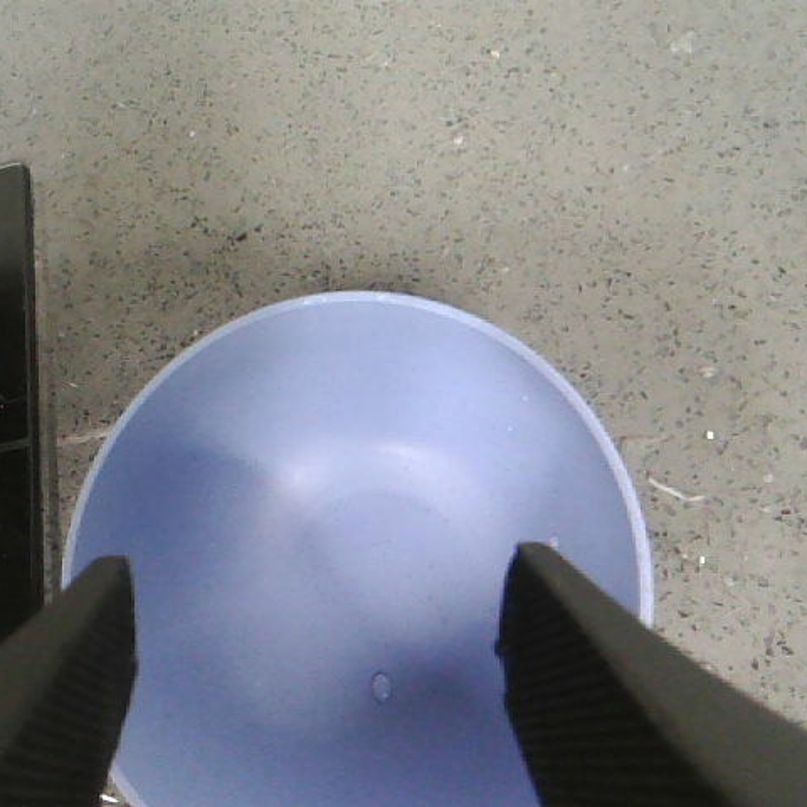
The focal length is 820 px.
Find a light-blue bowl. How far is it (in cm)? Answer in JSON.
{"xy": [320, 491], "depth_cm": 28.2}
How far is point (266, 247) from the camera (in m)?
0.328
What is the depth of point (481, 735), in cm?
23.1
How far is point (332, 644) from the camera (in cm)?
26.5
